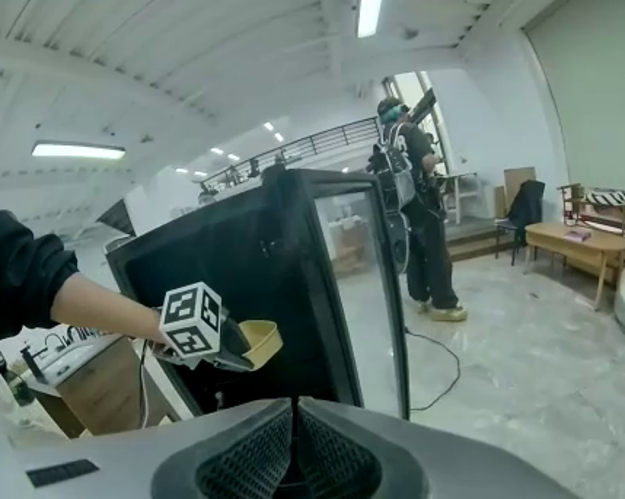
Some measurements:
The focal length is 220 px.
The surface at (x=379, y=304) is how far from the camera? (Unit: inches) 22.9
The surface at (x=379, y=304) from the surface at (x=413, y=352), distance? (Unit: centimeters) 100.7
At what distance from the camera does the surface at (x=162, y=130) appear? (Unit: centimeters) 267.9
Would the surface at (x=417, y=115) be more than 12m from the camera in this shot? no
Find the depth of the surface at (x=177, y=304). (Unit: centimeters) 26.5
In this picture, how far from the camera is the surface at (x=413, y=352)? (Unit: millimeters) 1293
